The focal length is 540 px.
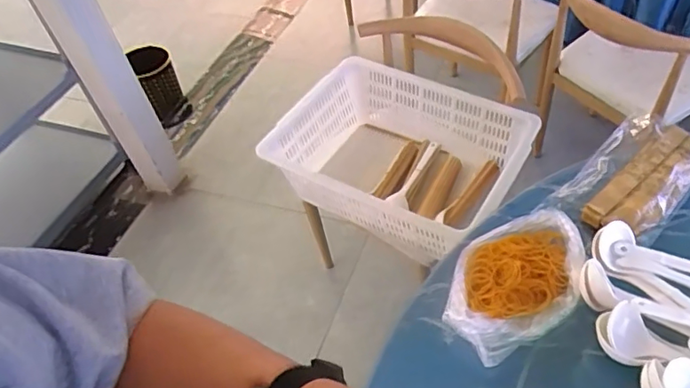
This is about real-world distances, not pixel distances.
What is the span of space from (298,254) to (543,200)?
1012mm

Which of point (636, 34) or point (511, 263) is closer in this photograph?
point (511, 263)

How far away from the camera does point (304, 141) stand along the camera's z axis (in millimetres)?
1364

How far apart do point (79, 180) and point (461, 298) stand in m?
1.868

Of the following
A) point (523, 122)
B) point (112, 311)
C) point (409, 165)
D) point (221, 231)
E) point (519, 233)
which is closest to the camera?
point (112, 311)

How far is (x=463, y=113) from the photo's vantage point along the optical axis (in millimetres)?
1325

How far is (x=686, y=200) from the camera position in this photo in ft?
2.899

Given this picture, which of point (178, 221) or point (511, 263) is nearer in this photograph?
point (511, 263)

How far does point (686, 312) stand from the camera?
650mm

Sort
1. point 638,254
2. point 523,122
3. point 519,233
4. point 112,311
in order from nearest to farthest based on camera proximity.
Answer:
point 112,311 → point 638,254 → point 519,233 → point 523,122

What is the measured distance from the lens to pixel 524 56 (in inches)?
67.17

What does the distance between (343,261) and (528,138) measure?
2.502 feet

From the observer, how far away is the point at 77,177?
7.318 ft

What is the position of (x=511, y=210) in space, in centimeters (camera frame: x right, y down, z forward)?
(29.7, 3.0, 93.1)

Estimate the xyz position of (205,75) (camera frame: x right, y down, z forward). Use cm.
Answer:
(-53.4, -46.9, 227.3)

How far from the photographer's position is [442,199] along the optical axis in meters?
1.332

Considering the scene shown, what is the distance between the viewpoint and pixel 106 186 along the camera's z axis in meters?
2.159

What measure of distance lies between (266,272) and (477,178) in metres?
0.791

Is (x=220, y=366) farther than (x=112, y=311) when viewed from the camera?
No

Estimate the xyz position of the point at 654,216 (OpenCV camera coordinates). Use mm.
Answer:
(513, 36, 834)

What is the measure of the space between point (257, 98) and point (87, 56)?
552 mm

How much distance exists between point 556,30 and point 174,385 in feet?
4.939

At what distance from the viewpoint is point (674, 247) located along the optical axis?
0.828 m
